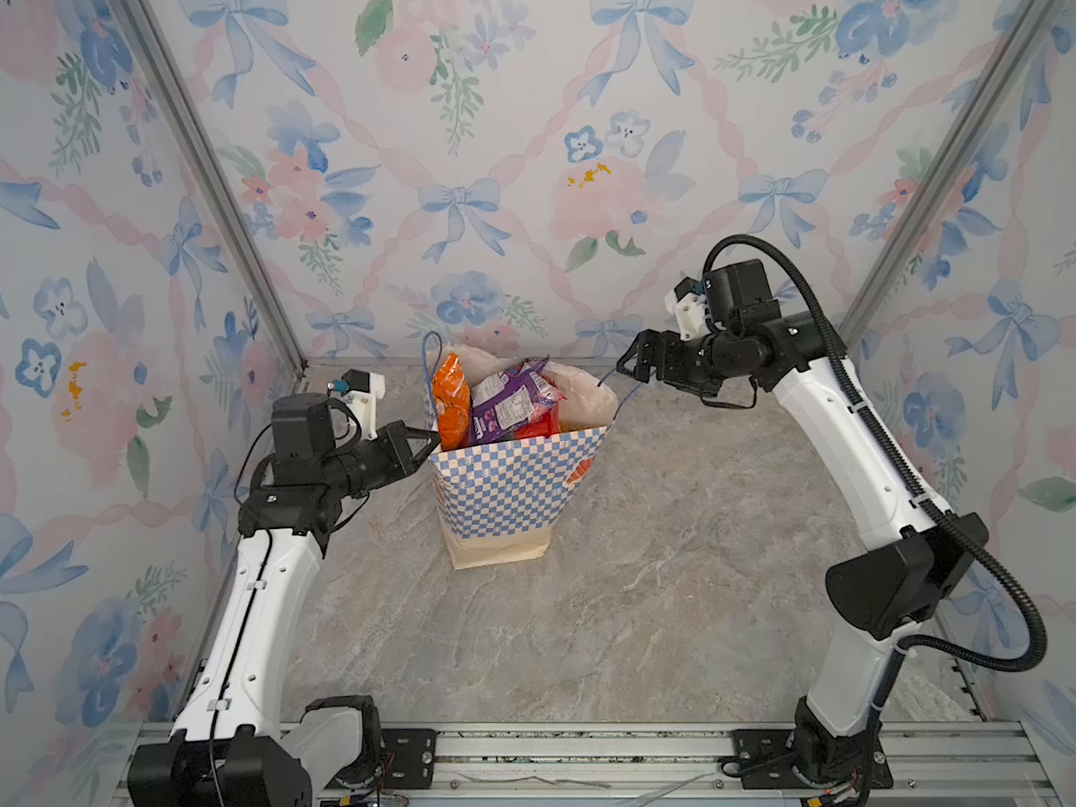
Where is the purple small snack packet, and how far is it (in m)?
(503, 402), 0.841 m
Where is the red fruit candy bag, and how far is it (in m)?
(551, 421), 0.799 m
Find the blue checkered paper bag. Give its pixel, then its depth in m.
(501, 501), 0.812 m
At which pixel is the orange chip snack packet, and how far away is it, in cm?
(453, 393), 83.9 cm
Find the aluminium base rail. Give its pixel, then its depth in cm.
(621, 771), 75.0 cm
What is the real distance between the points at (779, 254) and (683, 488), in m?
0.545
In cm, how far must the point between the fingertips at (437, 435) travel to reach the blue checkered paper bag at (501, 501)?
13.8
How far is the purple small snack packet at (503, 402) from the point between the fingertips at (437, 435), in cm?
12.6
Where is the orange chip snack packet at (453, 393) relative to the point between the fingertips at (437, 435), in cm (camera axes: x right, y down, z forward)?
1.1, -6.2, 7.8
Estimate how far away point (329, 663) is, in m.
0.836
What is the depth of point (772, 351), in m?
0.558
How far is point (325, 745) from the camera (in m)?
0.562
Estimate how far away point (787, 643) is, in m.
0.859
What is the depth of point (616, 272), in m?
1.097
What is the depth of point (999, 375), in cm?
82.7
